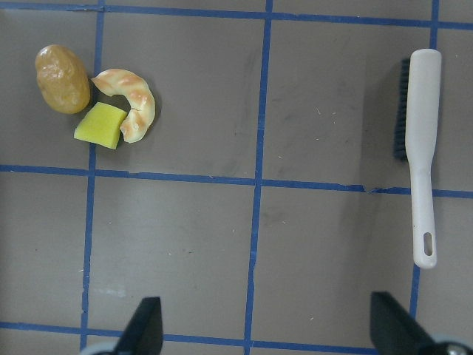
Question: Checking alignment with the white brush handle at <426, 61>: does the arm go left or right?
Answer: I'd say right.

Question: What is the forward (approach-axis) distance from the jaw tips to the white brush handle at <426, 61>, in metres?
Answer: About 0.300 m.

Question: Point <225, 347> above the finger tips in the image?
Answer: No.

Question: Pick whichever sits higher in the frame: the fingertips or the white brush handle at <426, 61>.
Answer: The white brush handle at <426, 61> is higher in the frame.

